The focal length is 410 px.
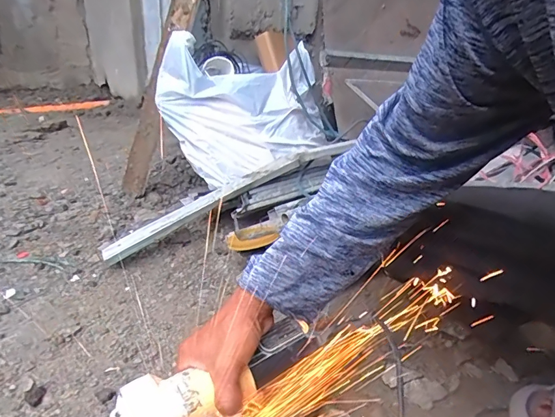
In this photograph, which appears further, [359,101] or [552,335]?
[359,101]

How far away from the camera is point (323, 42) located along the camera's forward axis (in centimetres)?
120.2

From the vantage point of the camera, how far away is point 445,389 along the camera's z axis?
1.963 ft

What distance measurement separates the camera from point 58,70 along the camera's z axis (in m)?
2.344

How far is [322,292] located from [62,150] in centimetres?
134.5

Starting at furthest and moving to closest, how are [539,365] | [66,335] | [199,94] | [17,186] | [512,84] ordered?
[17,186]
[199,94]
[66,335]
[539,365]
[512,84]

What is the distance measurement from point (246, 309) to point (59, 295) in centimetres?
56.8

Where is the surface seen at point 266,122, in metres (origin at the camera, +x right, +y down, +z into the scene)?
(-0.027, -0.216, 1.013)

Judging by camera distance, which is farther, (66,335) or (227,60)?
(227,60)

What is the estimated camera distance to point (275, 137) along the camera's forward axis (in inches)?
40.10

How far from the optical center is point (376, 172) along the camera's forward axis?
1.407 feet

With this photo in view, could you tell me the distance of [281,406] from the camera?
0.443 m

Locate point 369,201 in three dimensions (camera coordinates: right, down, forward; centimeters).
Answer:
(9.8, -0.7, 43.2)

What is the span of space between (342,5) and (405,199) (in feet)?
3.078

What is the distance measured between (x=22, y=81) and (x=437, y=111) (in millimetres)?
2410

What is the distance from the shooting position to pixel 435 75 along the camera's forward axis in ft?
1.110

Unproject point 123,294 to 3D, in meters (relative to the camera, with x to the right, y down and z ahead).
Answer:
(-0.312, 0.175, 0.821)

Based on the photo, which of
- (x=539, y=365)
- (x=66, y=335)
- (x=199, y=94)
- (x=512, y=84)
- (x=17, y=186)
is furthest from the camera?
(x=17, y=186)

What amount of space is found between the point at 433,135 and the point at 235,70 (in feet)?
2.476

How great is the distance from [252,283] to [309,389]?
14.4 cm

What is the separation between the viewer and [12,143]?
152.8 cm

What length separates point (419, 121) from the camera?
378 mm

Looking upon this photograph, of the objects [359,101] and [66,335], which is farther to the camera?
[359,101]
